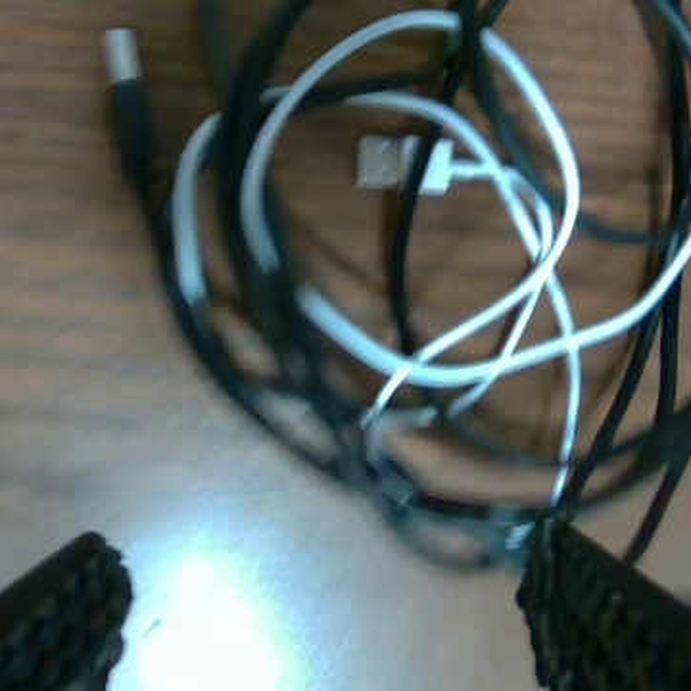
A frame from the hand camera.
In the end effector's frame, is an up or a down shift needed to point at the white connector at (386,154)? up
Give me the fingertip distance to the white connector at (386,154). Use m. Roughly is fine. 0.11 m
